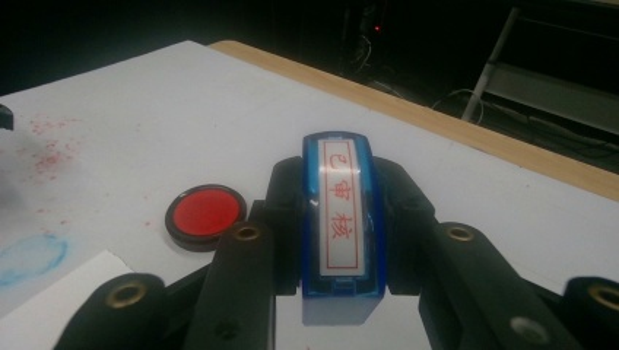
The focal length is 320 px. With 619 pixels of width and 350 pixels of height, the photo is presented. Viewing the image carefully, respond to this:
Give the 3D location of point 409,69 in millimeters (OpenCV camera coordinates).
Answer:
(566, -594, 1778)

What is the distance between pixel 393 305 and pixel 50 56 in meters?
0.899

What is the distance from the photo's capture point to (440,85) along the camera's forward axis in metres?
1.674

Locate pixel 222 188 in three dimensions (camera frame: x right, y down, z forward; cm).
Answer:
(-8.0, 1.3, 29.6)

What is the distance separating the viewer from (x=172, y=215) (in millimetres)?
270

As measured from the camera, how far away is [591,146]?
1380mm

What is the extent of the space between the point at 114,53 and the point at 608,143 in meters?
1.877

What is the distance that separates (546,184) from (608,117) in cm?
134.4

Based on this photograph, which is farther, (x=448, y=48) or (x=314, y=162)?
(x=448, y=48)

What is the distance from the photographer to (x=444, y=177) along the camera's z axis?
0.346 metres

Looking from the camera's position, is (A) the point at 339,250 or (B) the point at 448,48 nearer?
(A) the point at 339,250

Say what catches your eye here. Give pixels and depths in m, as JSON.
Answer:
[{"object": "blue stamp", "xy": [340, 219], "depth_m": 0.086}]

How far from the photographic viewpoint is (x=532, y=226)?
0.299 m

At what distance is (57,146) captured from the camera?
0.349 m

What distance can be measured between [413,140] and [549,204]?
155mm

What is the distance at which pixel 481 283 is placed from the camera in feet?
0.184

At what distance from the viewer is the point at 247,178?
1.075ft

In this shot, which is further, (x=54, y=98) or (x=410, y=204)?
(x=54, y=98)
